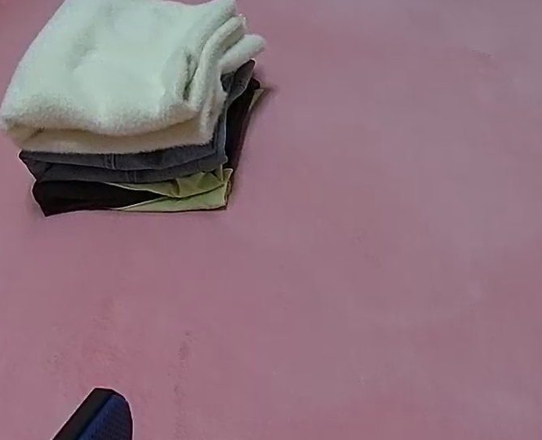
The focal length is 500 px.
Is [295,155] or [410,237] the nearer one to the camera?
[410,237]

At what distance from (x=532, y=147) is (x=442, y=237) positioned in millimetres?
224

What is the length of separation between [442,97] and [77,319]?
0.576 m

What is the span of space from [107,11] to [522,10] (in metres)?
0.803

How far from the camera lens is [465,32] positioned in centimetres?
82.9

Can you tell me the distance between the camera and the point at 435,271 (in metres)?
0.509

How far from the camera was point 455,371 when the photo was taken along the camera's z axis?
1.427 feet

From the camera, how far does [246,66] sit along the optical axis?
27.42 inches

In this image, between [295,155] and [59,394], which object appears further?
[295,155]

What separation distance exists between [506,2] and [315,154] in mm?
647

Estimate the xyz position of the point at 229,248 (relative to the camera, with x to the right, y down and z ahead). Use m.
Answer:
(-0.046, 0.031, 0.553)

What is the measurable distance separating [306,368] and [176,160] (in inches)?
10.74

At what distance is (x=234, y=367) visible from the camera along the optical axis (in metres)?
0.461

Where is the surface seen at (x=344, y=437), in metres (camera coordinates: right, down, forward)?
(0.061, 0.190, 0.408)

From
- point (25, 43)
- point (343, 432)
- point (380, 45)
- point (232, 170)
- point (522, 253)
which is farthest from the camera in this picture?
point (25, 43)

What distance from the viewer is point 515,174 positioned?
58.8cm

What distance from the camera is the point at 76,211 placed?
612 mm

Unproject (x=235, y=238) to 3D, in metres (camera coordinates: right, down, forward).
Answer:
(-0.040, 0.021, 0.560)

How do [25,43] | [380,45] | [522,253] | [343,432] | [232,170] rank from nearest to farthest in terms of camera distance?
[343,432]
[522,253]
[232,170]
[380,45]
[25,43]

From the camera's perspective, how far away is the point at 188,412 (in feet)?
1.429

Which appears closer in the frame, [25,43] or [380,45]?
[380,45]

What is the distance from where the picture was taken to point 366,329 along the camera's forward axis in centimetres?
47.5

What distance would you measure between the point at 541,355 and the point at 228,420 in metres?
0.310
